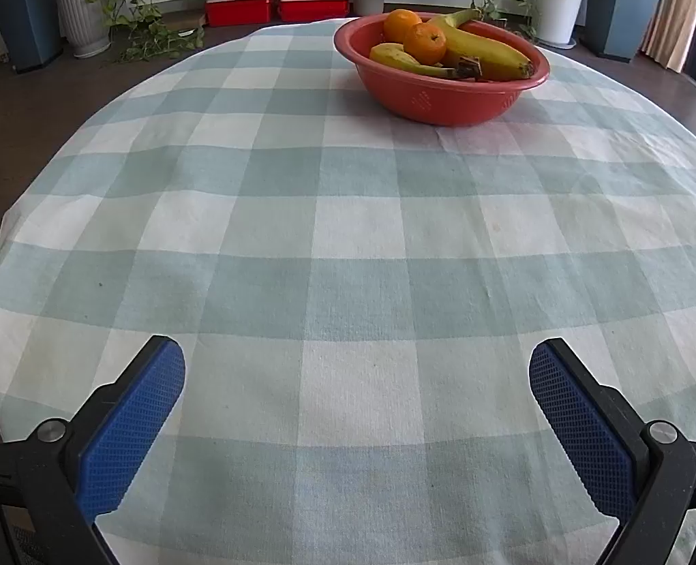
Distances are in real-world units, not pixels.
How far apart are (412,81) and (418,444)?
0.809ft

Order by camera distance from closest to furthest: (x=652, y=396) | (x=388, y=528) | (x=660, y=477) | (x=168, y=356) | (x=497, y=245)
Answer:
(x=660, y=477), (x=168, y=356), (x=388, y=528), (x=652, y=396), (x=497, y=245)

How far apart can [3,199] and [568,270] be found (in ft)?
5.065

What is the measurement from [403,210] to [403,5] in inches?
87.41

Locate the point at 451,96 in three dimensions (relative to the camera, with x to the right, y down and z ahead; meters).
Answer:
(0.081, -0.142, 0.296)

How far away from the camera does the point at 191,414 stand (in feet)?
0.617

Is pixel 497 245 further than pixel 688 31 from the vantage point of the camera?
No

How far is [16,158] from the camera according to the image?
3.857 feet

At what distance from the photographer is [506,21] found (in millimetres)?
1629

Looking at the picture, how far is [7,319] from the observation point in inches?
8.31

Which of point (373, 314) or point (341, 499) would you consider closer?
point (341, 499)

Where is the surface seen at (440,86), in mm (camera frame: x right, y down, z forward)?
(68, -142, 280)

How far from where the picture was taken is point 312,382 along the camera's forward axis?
202mm

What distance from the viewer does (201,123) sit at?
0.345 metres

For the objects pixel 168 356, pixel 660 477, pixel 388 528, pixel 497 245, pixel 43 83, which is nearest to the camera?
pixel 660 477

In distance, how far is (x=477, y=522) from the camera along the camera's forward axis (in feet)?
0.515

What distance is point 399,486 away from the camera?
6.66 inches

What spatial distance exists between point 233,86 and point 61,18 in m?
2.267

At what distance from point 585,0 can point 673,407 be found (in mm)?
2511

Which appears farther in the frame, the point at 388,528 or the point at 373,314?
the point at 373,314

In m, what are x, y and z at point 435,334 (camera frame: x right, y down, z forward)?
(0.046, 0.028, 0.219)

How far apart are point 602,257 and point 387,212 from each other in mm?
153

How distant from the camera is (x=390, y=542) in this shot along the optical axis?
15.3 cm
